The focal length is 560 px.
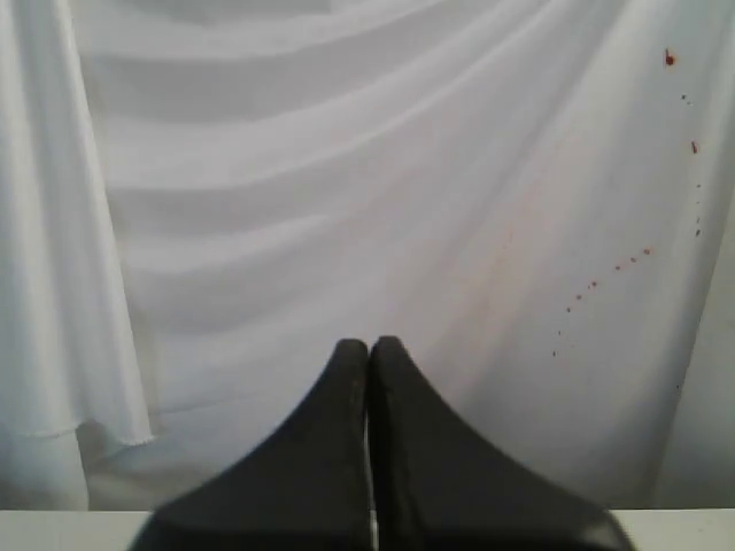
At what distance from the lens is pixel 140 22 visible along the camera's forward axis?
654 mm

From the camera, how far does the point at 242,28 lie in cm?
66.7

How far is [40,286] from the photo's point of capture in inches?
26.97

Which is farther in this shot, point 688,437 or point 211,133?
point 688,437

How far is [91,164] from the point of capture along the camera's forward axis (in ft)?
2.180

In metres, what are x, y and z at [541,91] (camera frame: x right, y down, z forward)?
(0.221, -0.199, 0.714)

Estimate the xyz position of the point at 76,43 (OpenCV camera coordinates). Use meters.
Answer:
(-0.329, -0.236, 0.650)

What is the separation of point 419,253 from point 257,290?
22.6cm

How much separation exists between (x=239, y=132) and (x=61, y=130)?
0.198m

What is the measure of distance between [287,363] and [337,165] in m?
0.287

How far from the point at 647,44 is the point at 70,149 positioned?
2.321ft

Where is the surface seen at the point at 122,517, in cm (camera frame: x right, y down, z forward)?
(-28.1, 30.9, 66.1)

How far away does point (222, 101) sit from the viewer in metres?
0.690

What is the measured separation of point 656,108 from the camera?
732mm

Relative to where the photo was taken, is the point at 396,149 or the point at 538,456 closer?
the point at 396,149

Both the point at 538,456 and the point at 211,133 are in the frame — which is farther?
the point at 538,456

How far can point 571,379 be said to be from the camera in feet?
2.668

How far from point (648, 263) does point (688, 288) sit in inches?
2.69

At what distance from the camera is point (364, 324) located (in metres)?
0.785

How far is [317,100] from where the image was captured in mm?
700

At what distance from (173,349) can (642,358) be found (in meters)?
0.658
